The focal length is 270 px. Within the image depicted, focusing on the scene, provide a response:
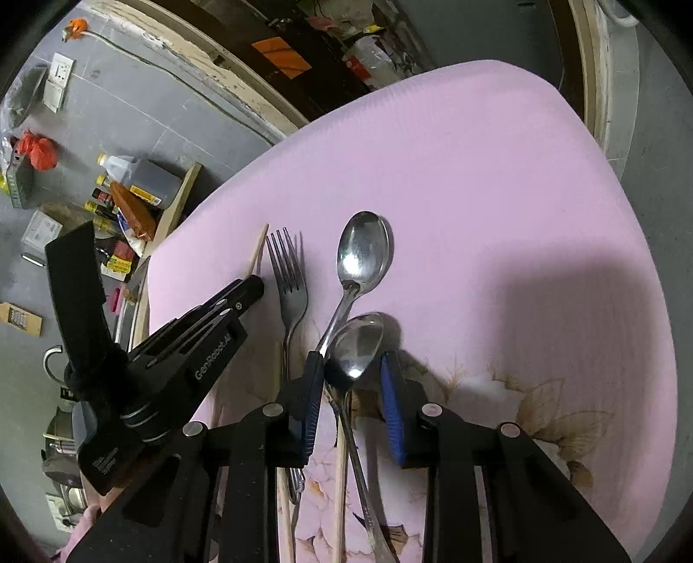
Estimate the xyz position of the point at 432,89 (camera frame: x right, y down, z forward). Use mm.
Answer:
(59, -141, 138)

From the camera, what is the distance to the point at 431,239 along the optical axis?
0.12 meters

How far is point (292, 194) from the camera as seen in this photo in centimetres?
18.8

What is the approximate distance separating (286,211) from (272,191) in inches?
1.28

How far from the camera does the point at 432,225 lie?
0.12 m

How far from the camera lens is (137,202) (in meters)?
0.48

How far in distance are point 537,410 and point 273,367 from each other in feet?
0.48

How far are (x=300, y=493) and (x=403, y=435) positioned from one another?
0.10 meters

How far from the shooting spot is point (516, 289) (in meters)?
0.09

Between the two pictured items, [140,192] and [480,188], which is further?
[140,192]

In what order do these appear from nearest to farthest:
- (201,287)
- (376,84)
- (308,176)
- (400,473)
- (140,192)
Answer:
1. (400,473)
2. (308,176)
3. (201,287)
4. (140,192)
5. (376,84)

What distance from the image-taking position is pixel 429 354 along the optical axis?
0.353ft

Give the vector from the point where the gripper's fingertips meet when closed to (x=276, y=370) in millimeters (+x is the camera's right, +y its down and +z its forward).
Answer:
(-47, 13, 30)

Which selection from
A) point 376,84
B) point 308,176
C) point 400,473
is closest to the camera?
point 400,473

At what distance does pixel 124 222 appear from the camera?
0.51 metres

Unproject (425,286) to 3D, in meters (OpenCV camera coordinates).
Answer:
(0.035, -0.003, 0.117)

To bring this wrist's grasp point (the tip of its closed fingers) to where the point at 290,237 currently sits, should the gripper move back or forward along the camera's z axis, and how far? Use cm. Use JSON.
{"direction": "forward", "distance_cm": 5.0}

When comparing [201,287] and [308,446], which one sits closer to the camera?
[308,446]

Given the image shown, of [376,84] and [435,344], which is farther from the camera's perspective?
[376,84]

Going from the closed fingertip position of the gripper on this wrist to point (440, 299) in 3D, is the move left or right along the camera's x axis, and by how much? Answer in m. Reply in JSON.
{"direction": "right", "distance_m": 0.039}

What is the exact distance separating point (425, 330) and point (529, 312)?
0.05 meters

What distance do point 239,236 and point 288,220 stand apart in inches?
2.39

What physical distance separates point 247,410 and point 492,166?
20.9 cm

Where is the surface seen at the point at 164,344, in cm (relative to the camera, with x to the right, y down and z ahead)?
(-11.9, 3.4, 14.0)

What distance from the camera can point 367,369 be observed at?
114 millimetres

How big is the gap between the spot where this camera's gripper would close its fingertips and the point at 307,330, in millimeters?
37

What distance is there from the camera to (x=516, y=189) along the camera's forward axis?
0.10 m
